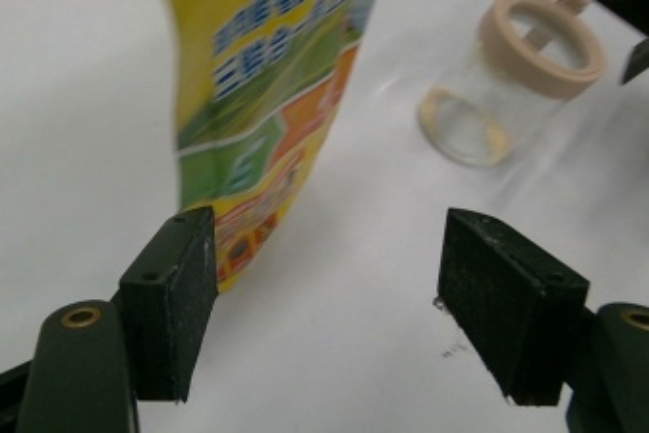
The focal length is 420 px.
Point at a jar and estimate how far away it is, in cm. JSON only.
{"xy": [534, 62], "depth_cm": 24.3}
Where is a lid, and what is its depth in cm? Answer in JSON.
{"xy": [551, 29], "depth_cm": 28.5}
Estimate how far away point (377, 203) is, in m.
0.286
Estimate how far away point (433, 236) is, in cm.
28.7
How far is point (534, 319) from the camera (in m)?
0.072
